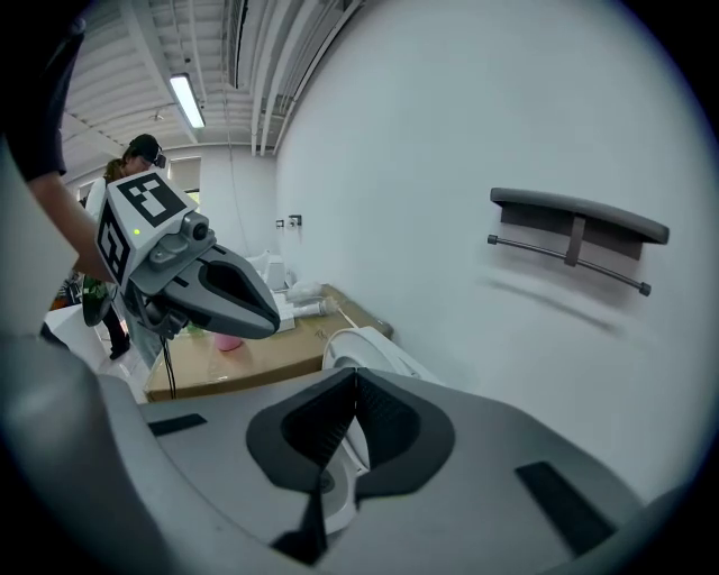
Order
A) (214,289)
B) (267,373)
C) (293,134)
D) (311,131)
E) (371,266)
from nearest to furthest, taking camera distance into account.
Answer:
1. (214,289)
2. (267,373)
3. (371,266)
4. (311,131)
5. (293,134)

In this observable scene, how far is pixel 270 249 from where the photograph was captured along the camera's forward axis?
10.983 feet

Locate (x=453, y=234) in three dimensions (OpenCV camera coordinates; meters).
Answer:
(0.240, -0.129, 0.380)

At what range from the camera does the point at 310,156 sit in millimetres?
1163

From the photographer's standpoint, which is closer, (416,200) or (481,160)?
(481,160)

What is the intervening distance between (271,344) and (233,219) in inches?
139.64

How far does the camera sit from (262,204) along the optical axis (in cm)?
304.0

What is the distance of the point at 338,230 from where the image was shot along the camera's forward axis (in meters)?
0.89

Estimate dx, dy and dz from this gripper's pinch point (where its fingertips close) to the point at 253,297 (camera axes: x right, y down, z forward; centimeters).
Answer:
(-10.0, -4.1, 5.3)

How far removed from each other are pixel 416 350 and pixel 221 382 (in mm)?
593

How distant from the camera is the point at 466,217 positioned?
1.122ft

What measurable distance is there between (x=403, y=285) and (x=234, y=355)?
59.6 cm

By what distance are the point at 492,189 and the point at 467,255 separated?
0.17 metres

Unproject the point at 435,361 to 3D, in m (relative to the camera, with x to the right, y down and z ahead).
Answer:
(0.241, 0.232, 0.469)

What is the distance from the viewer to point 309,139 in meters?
1.16

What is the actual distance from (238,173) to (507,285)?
4.21 meters

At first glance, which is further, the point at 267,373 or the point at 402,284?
the point at 402,284

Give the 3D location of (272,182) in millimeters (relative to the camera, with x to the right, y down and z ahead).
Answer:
(-1755, -2153, 2995)

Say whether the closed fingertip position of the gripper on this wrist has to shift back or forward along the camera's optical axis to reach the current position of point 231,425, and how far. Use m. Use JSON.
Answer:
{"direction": "back", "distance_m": 0.064}

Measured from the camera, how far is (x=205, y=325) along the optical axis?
118 millimetres

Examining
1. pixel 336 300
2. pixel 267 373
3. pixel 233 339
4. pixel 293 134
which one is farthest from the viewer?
pixel 293 134

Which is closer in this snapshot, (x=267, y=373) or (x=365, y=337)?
(x=365, y=337)

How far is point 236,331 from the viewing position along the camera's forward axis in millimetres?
132

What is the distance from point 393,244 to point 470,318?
13.11 inches

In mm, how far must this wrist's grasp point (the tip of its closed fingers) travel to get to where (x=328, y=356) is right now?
352

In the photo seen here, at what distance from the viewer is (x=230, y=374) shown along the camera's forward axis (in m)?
0.37

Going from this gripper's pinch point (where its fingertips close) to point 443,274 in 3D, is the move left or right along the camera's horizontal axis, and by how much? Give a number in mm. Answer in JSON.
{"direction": "right", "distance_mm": 237}
